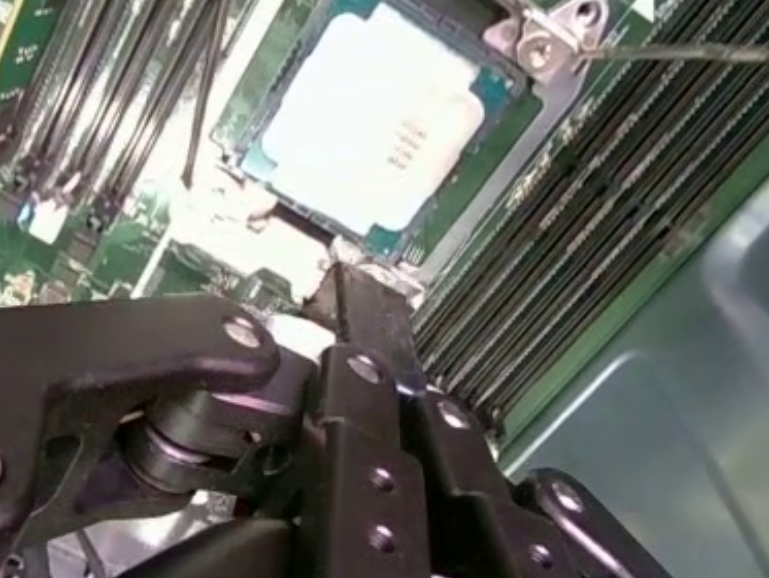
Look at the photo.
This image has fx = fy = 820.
Prompt: If you convert top-origin pixel y to y-up coordinates using y' = height - y, which has the smaller y', the cpu or the motherboard socket?
Response: the cpu

Prompt: For a grab at the centre of this view, which way should the robot correct to get the motherboard socket, left or right?
Response: right

Prompt: Scanning upward from the bottom edge of the image, which of the motherboard socket or the cpu do you hit last?
Response: the motherboard socket

Prompt: Is it wrong to say that the cpu sits left of the motherboard socket from the camera's point of view?
Response: no

